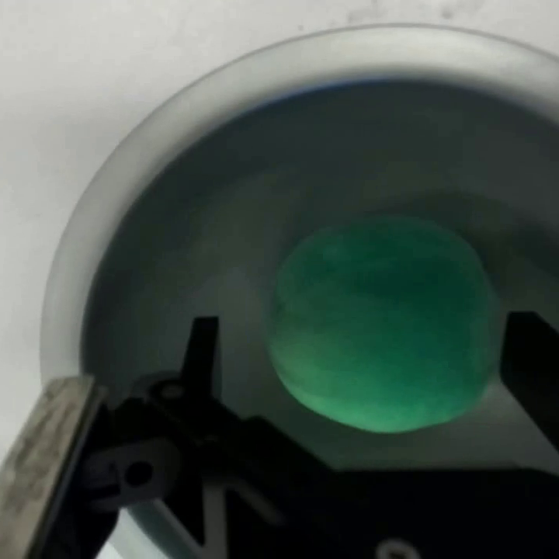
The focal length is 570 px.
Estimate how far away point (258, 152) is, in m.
0.14
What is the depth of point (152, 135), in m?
0.14
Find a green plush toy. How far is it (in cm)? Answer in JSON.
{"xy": [384, 322], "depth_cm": 13.2}
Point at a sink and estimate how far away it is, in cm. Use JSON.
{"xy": [404, 50], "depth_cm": 12.9}
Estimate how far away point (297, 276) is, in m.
0.14
